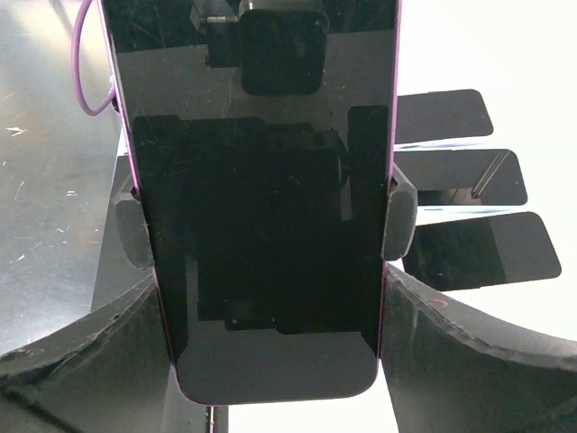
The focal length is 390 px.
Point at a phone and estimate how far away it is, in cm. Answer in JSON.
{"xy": [255, 80], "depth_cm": 10.3}
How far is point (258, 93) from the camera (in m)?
0.104
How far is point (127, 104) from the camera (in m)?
0.105
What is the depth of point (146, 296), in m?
0.122
